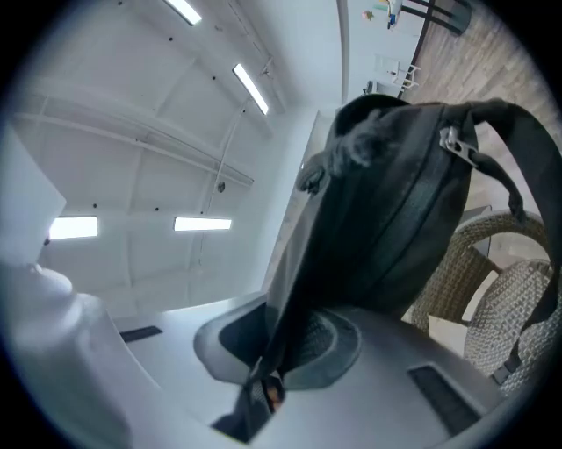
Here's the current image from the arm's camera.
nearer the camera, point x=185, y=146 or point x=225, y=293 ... point x=185, y=146
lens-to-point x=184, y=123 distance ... 1.58 m
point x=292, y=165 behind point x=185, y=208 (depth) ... 1.07 m
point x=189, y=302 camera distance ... 3.06 m
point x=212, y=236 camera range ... 3.34 m
